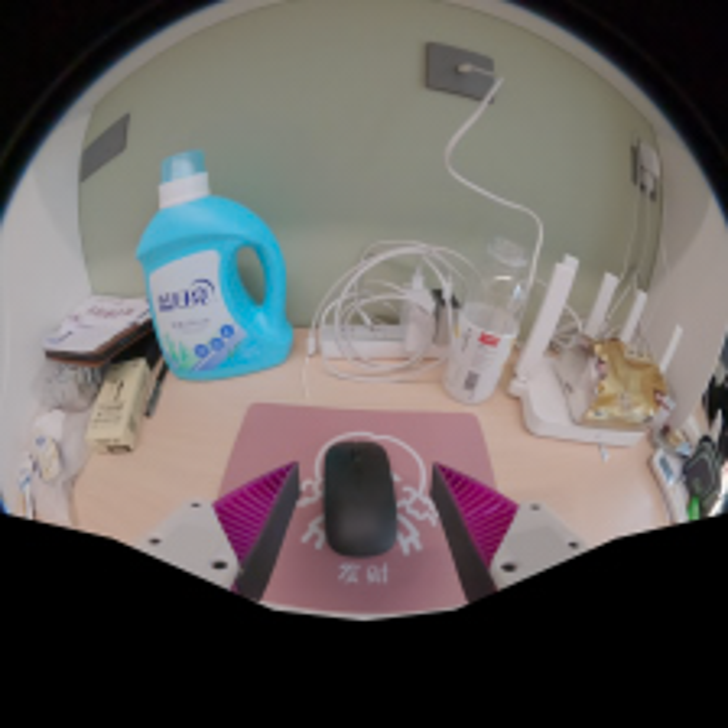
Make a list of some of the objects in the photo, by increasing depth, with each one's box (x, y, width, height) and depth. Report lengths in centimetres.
pink mouse pad: [221, 403, 273, 215]; 17.2 cm
black computer mouse: [325, 442, 71, 114]; 21.7 cm
clear plastic bottle: [445, 237, 88, 166]; 25.5 cm
white plastic cup: [442, 302, 75, 101]; 25.8 cm
white wifi router: [510, 257, 172, 188]; 27.7 cm
blue detergent bottle: [136, 150, 156, 230]; 28.2 cm
white power strip: [318, 325, 124, 36]; 36.4 cm
white cable: [309, 244, 172, 136]; 38.3 cm

